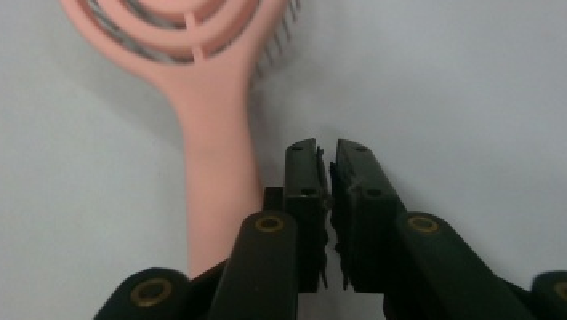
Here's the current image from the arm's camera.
Q1. Which of these is closer to the viewer: the brush handle seen at x=217, y=176 or the spot at x=343, y=136?
A1. brush handle seen at x=217, y=176

Q2. How much greater is the camera distance to the spot at x=85, y=306 than to the spot at x=220, y=213, in millimetres? No need to be exact. Number only.
A2. 23

Q3. Work out how far the spot at x=68, y=90 is from the camera's viewpoint. In millimetres, please. No need to be exact. Number only.
A3. 121

Q4. Distance of the spot at x=425, y=189 from the lens, in millimetres? No need to be exact. Number only.
A4. 122

Q5. Find out if the spot at x=300, y=159 is farther than 200 mm from the camera
Answer yes or no.
A5. No.

Q6. Along the viewing direction, how far away is the spot at x=327, y=135, in millimetres? No need to be exact. Number only.
A6. 124

Q7. Find the distance between the brush handle seen at x=217, y=176 and the spot at x=220, y=213. In millimetres, please. No need to be exact. Number only.
A7. 9

Q8. How far is the spot at x=425, y=189 away from the spot at x=343, y=136, in millimetres? No need to be exact. Number only.
A8. 34

